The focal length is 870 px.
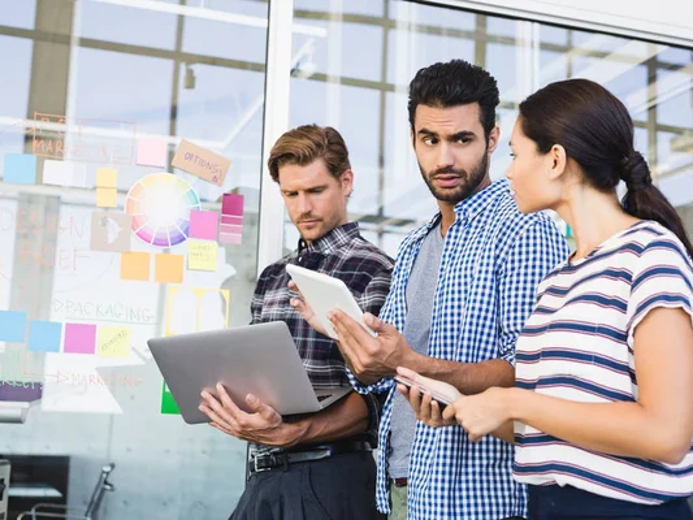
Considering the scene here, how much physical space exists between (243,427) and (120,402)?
801 millimetres

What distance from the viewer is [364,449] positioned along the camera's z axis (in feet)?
6.72

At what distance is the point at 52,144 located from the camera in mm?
2597

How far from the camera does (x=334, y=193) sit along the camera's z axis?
7.32 feet

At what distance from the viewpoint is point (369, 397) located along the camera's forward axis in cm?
204

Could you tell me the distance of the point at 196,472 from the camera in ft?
8.53

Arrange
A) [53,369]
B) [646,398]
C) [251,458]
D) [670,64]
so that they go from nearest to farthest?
[646,398]
[251,458]
[53,369]
[670,64]

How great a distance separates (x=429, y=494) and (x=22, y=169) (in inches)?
64.6

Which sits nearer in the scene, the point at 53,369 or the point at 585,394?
the point at 585,394

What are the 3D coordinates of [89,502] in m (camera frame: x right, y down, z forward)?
(-0.74, 0.69, 2.50)

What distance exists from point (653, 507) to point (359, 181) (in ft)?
6.09

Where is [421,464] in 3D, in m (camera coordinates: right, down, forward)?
(0.14, 0.38, 1.61)

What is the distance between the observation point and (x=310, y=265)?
2184 millimetres

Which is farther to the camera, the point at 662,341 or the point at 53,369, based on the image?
the point at 53,369

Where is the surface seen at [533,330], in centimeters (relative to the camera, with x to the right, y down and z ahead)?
(30, 11, 140)

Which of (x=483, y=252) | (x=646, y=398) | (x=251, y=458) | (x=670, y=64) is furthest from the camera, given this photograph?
(x=670, y=64)

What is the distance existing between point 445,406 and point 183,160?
153 centimetres

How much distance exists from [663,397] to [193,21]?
2.11 metres

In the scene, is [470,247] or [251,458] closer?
[470,247]

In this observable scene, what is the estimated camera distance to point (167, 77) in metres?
2.74

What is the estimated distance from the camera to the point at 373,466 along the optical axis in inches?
80.4

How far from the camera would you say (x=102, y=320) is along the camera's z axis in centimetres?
255

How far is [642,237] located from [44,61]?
6.55 ft
